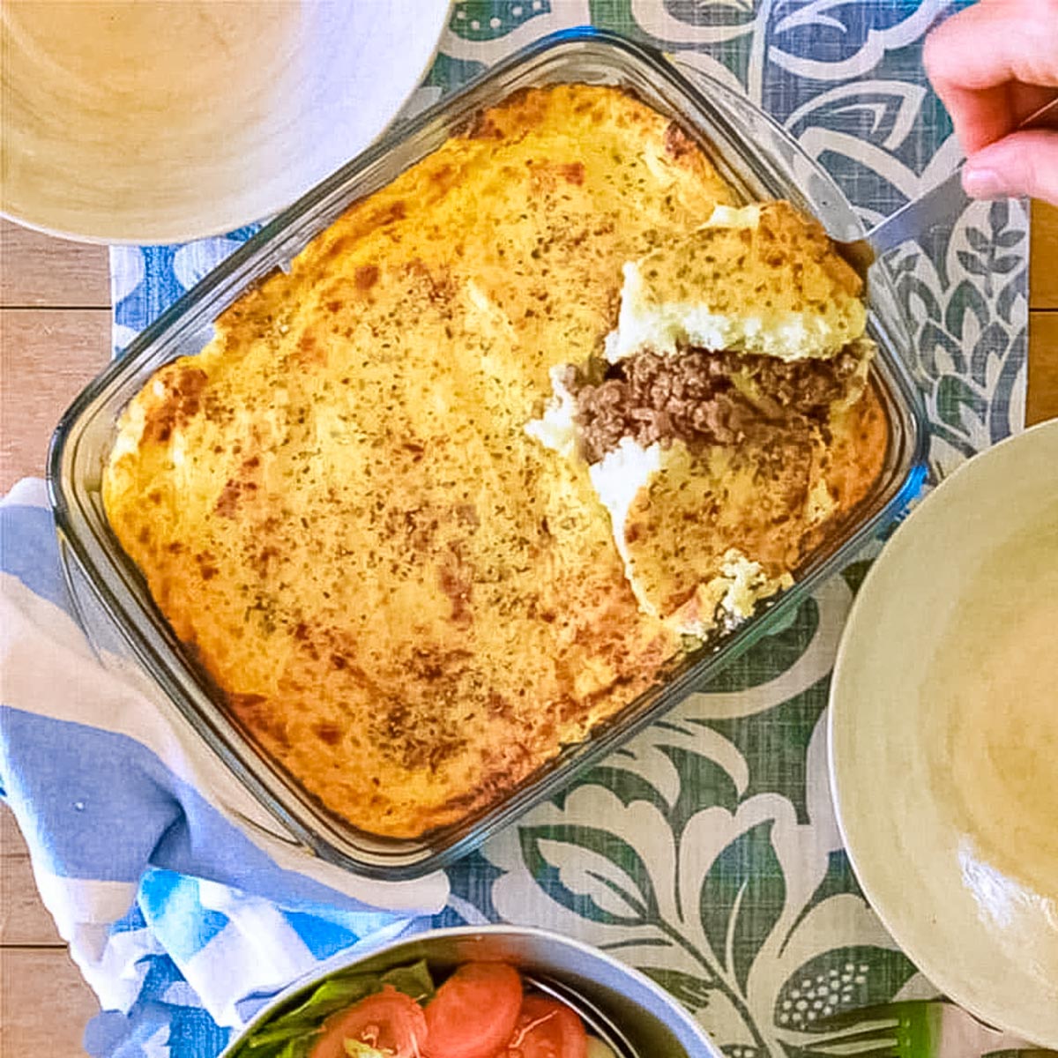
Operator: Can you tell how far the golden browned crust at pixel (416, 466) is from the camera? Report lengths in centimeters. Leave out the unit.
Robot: 97.5
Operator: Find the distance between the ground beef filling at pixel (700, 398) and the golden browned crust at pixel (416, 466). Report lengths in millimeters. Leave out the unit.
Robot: 127
